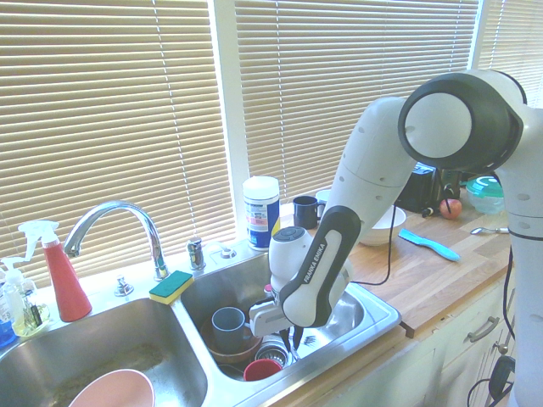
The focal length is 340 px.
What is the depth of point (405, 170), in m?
0.493
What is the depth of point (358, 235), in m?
0.526
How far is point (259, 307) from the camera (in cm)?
75.1
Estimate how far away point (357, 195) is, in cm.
51.6
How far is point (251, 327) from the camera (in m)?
0.764
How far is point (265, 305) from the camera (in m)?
0.756
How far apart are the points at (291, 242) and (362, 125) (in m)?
0.280
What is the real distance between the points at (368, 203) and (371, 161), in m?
0.066
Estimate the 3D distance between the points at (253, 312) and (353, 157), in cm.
42.9
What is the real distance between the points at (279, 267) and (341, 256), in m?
0.194
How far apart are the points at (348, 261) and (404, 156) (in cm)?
27.7
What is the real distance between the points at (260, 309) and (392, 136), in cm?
47.7
